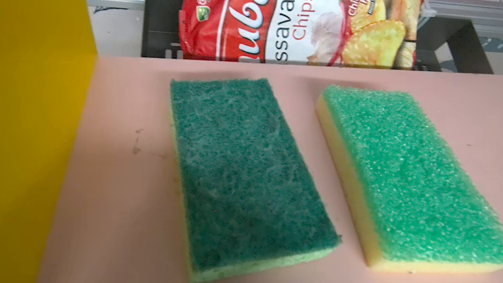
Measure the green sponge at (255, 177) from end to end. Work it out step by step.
Real span: about 11.4 cm
Opposite edges: (245, 79), (265, 269)
Span in pixels = sqrt((265 - 245)^2 + (269 - 79)^2) = 191 px
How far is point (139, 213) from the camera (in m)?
0.15
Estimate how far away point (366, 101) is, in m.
0.20
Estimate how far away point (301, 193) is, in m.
0.14
